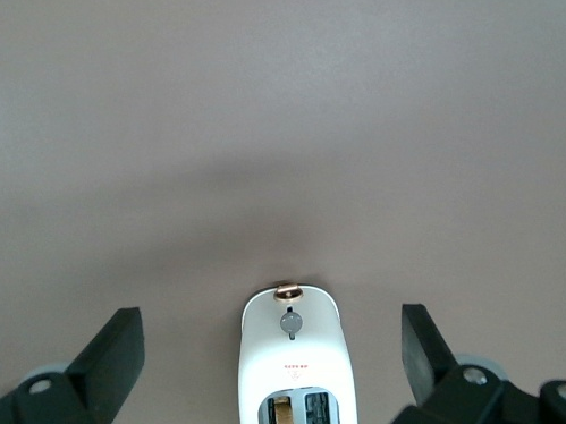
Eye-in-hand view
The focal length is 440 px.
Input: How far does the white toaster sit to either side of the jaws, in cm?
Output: right 0.9
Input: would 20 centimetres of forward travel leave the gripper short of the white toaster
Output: yes
